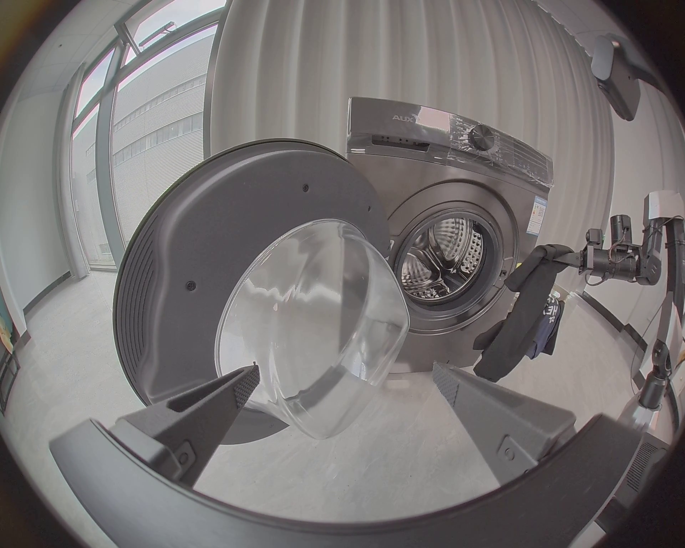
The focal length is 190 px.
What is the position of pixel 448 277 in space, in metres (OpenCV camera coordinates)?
(0.468, 0.017, 0.747)

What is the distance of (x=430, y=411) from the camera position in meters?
0.534

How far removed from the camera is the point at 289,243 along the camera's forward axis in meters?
0.179

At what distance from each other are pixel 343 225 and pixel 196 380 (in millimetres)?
240

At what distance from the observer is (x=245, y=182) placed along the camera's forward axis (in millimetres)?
122

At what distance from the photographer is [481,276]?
0.508m

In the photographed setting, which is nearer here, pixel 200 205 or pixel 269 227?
pixel 200 205

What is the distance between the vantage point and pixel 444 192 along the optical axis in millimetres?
379

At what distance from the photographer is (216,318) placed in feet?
0.453

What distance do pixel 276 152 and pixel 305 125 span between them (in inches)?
33.57

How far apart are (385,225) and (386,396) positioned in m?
0.613

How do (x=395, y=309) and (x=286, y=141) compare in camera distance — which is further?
(x=395, y=309)

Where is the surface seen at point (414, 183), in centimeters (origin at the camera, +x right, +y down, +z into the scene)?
(15.9, -19.9, 36.8)

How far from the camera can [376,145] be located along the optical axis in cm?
33.5

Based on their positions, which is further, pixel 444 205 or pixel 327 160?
pixel 444 205

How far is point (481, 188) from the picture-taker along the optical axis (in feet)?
1.187

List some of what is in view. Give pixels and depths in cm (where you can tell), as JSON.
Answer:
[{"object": "curtain wall", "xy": [284, 71]}, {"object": "open door", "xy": [213, 242], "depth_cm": 11.9}]

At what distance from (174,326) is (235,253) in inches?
3.02
